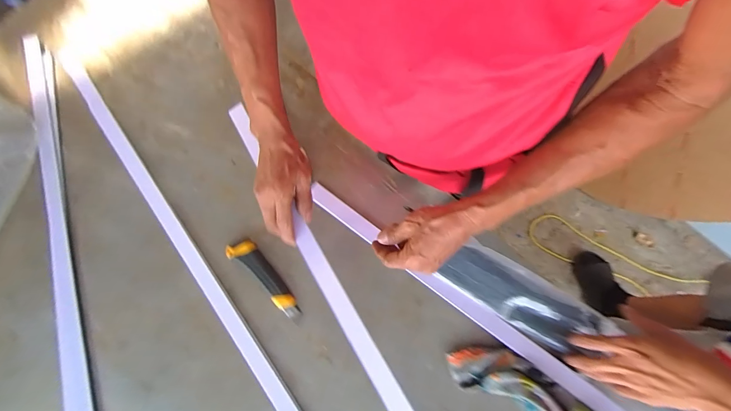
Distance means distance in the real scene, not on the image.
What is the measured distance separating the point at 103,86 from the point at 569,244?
58.83 inches

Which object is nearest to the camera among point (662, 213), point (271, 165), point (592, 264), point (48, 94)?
point (271, 165)

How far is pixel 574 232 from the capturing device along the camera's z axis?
1310 millimetres

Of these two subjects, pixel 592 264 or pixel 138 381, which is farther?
pixel 592 264

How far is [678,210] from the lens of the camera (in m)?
1.093

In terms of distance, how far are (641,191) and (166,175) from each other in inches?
55.37

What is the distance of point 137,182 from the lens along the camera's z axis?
0.567 meters

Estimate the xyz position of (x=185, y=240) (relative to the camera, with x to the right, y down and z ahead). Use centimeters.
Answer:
(-29.2, 5.7, 54.2)

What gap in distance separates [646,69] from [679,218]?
1.124 metres

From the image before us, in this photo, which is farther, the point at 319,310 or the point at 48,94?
the point at 48,94

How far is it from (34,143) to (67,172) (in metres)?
0.072

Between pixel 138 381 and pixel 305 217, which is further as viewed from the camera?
pixel 138 381

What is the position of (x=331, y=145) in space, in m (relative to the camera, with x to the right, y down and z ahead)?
(-0.058, -0.103, 0.572)

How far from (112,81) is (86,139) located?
0.116m

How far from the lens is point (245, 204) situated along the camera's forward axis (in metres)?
0.562

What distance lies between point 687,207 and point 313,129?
1.227 m

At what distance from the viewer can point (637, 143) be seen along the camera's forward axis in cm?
30.7

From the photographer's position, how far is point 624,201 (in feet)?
3.956

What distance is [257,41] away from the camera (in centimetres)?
40.5

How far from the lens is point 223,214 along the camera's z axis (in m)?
0.548

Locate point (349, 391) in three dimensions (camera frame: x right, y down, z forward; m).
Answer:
(-0.025, 0.287, 0.515)

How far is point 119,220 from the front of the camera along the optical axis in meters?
0.573

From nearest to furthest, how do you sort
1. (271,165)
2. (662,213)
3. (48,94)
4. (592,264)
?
(271,165) < (48,94) < (662,213) < (592,264)
